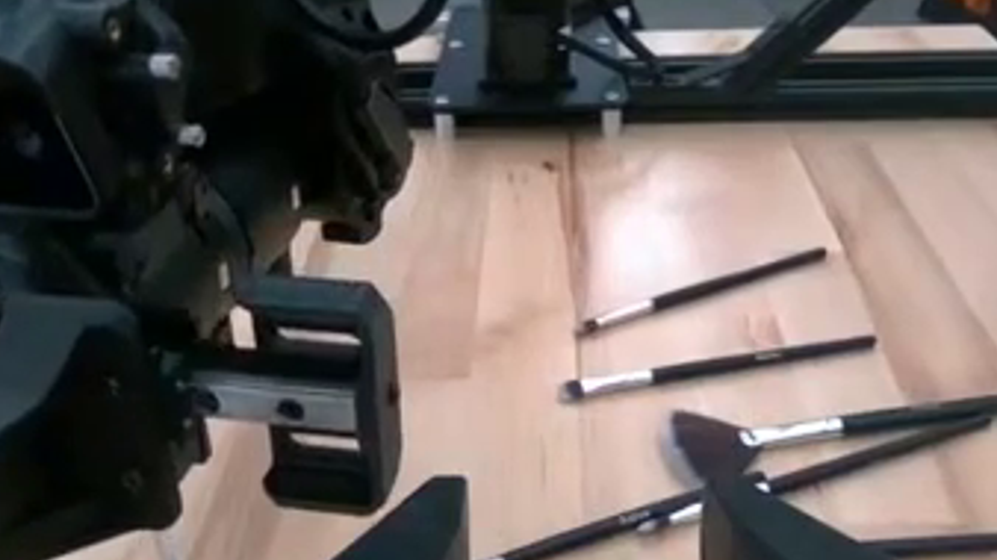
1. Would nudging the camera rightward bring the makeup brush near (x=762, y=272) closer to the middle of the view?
yes
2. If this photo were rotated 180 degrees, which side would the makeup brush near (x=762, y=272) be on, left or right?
left
